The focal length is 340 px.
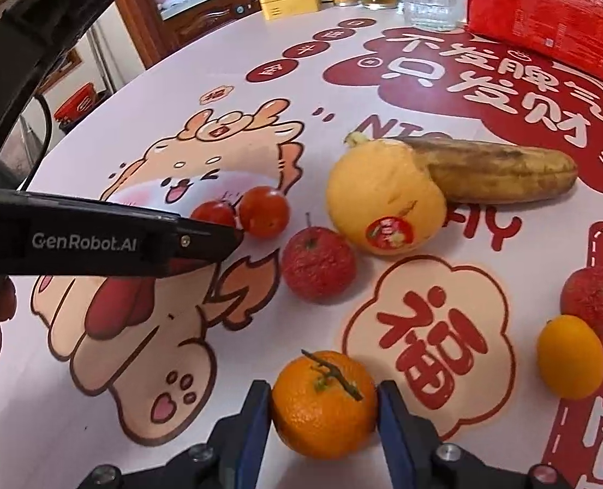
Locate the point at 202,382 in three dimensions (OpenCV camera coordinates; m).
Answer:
(-0.048, 0.064, 0.143)

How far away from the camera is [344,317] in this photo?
0.490 ft

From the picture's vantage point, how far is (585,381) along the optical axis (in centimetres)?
8.7

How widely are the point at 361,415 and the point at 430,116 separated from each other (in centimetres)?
22.5

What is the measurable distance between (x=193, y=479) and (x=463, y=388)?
0.111 meters

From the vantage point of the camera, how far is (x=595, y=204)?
0.528 ft

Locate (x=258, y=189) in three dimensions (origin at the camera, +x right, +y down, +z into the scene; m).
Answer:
(-0.024, -0.030, 0.180)

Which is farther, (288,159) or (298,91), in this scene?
(298,91)

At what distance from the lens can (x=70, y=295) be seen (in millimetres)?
199

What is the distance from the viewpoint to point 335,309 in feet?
0.500

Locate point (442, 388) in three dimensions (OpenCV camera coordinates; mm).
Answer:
(59, 59, 120)

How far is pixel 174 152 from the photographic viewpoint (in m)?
0.271

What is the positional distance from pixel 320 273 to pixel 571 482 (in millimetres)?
150

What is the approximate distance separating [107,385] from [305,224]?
0.475 feet

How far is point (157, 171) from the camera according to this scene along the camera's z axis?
0.847 feet

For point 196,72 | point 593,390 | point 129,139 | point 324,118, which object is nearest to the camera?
point 593,390

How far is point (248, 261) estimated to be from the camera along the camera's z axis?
18.0 centimetres

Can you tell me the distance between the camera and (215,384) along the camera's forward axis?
141mm

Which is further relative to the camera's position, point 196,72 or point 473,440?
point 196,72

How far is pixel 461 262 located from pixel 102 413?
0.208 m

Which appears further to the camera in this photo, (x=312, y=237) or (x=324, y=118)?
(x=324, y=118)

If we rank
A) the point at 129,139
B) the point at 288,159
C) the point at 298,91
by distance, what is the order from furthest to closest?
1. the point at 129,139
2. the point at 298,91
3. the point at 288,159

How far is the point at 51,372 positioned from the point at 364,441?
7.93 inches
